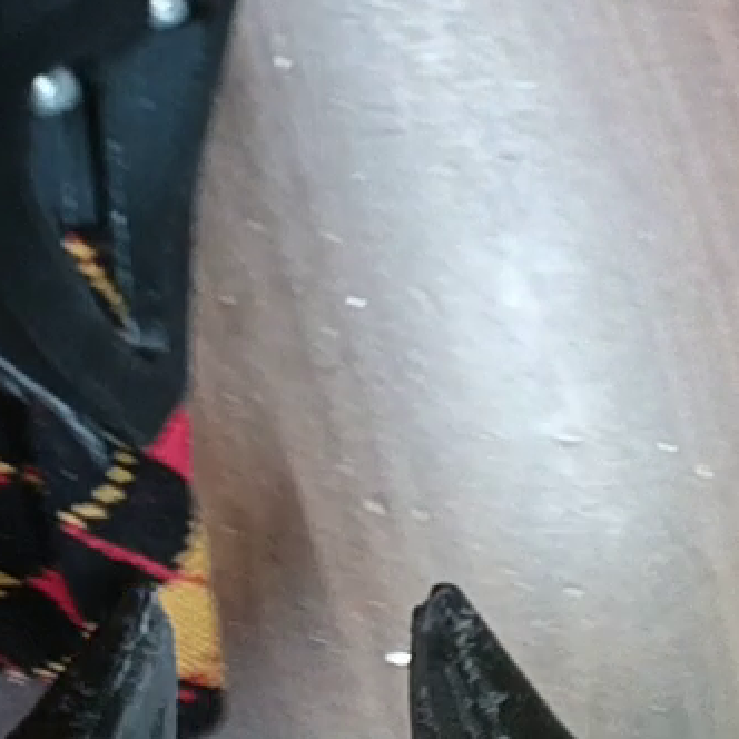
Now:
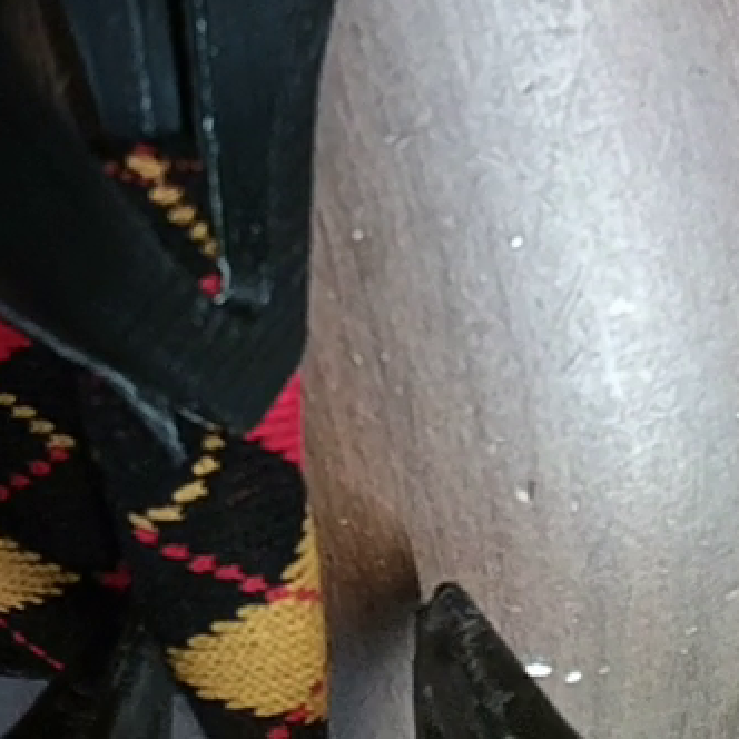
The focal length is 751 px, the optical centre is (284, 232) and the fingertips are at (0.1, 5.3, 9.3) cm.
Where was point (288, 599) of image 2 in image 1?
[190, 584]
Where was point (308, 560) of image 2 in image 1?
[203, 555]
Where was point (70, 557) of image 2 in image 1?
[11, 564]
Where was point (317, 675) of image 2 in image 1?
[215, 649]
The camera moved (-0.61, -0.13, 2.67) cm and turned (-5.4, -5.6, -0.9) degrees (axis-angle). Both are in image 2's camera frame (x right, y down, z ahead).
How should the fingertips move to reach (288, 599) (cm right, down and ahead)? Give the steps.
Same point in image 1: (190, 584)
Lens distortion: noticeable, but triangulation still works here
With the camera's turn undone = (190, 584) rotated by (5.4, 5.6, 0.9) degrees = (261, 498)
Parallax in y = 498 - 599 = -101 px
Pixels from centre = 498 - 232 = 266 px
Depth = (focal length × move down - pixels from centre × move ahead) / parallax = (751 × (-0.13) - 266 × 2.67) / (-101) = (-97.63 - 710.22) / (-101) = -807.85 / (-101) = 8.0 cm
Right of the camera ≈ 0.0 cm
Down from the camera ≈ 4.3 cm
Offset = (right, down, depth) - fingertips = (0.0, 4.3, 8.0) - (0.1, 5.3, 9.3) = (-0.1, -1.0, -1.3) cm
Is that point where the fingertips would close? maybe
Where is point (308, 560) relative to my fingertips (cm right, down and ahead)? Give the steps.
Same point in image 1: (203, 555)
Lens distortion: noticeable, but triangulation still works here
With the camera's turn undone = (203, 555) rotated by (5.4, 5.6, 0.9) degrees = (274, 472)
Parallax in y = 472 - 560 = -88 px
Pixels from centre = 472 - 232 = 240 px
Depth = (focal length × move down - pixels from centre × move ahead) / parallax = (751 × (-0.13) - 240 × 2.67) / (-88) = (-97.63 - 640.8) / (-88) = -738.43 / (-88) = 8.4 cm
Right of the camera ≈ 0.3 cm
Down from the camera ≈ 3.9 cm
Offset = (right, down, depth) - fingertips = (0.3, 3.9, 8.4) - (0.1, 5.3, 9.3) = (0.2, -1.4, -0.9) cm
Is that point where the fingertips would close? maybe
